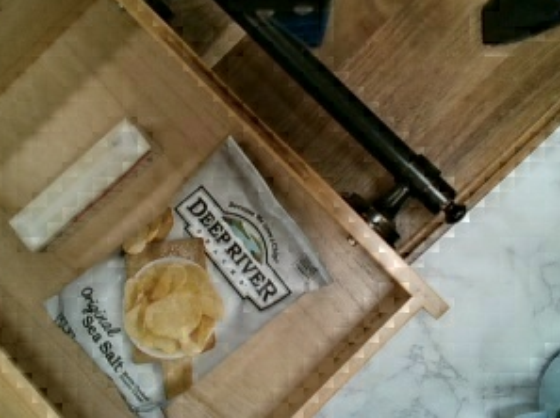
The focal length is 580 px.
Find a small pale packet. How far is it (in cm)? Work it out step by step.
Pixel: (80, 185)
Endpoints: (21, 238), (140, 131)
Apparent size = √((140 − 21)² + (238 − 131)²) = 160 px
Physical size ≈ 12.0 cm
Distance from the camera = focal length × physical size / apparent size = 580 × 12.0 / 160 = 43.5 cm
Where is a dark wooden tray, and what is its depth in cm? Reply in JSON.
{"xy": [485, 87], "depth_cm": 45.3}
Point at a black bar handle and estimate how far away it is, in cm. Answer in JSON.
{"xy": [334, 108], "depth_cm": 39.2}
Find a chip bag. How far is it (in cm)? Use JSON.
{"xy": [193, 296], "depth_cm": 40.8}
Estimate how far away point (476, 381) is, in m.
0.453
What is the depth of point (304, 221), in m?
0.445
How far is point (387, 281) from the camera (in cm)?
43.5
